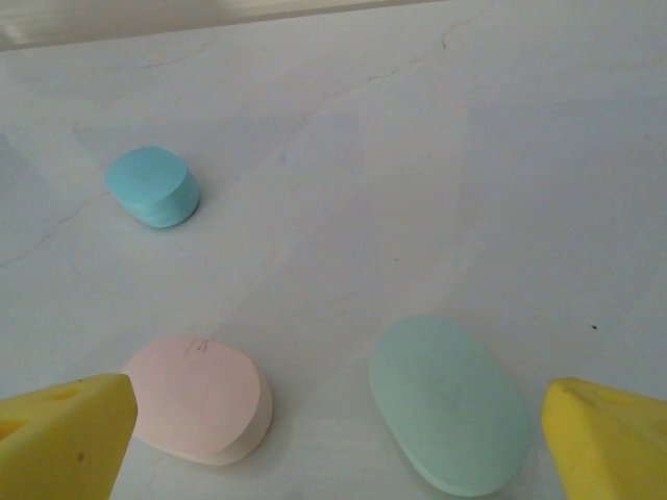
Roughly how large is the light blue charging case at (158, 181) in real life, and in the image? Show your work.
Physical span ~ 4.1 cm
Endpoints: (129, 211), (181, 159)
Span in pixels = sqrt((181 - 129)**2 + (211 - 159)**2) = 74 px
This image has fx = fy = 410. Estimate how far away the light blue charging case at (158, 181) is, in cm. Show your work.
Distance = focal length * physical span / span in pixels = 410 * 4.1 / 74 = 22.7 cm
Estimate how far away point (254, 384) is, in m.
0.147
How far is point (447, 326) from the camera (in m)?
0.148
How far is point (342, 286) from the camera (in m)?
0.194
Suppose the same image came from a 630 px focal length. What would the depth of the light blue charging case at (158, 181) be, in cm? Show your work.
Distance = focal length * physical span / span in pixels = 630 * 4.1 / 74 = 34.9 cm
